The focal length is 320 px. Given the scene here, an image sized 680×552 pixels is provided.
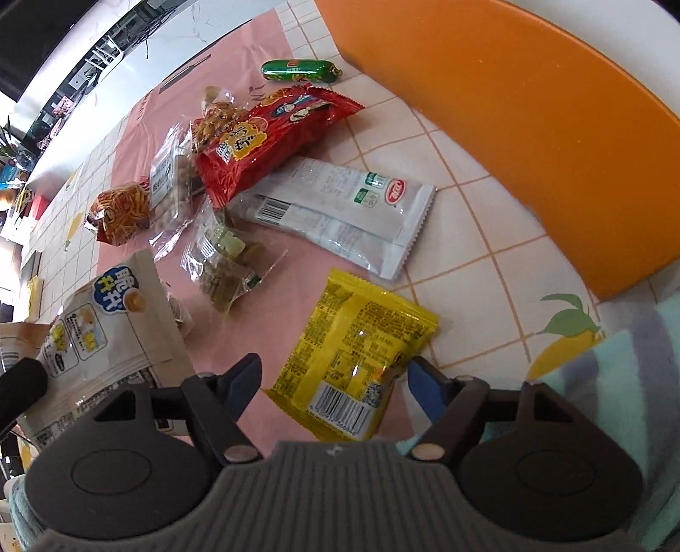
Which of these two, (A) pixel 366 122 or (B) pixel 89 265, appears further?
(B) pixel 89 265

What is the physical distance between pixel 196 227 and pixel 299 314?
0.338ft

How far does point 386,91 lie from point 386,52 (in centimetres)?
4.7

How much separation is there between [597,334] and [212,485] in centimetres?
18.1

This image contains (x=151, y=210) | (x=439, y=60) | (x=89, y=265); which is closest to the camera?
(x=439, y=60)

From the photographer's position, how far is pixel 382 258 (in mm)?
176

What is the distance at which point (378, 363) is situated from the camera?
0.15 metres

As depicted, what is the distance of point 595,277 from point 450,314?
0.273 ft

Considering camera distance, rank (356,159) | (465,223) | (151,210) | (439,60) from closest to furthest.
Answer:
(439,60)
(465,223)
(356,159)
(151,210)

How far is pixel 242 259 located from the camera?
190mm

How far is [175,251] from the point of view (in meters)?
0.24

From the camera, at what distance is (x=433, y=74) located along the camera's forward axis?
0.14 meters

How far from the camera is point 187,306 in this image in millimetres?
223

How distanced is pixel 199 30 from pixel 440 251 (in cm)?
164.7

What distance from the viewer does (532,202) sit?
0.475 feet

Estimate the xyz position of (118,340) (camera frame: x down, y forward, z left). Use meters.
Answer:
(0.026, 0.126, 0.105)

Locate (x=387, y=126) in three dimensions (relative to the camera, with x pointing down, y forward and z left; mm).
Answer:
(-114, 204, -37)

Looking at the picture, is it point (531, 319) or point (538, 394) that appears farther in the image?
point (531, 319)

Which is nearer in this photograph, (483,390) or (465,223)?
(483,390)

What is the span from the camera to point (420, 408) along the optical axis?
15.1 cm

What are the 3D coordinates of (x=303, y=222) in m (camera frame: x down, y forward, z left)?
(-0.039, 0.193, 0.020)

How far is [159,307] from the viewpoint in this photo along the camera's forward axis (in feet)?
0.48

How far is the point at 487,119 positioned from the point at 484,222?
2.31 inches
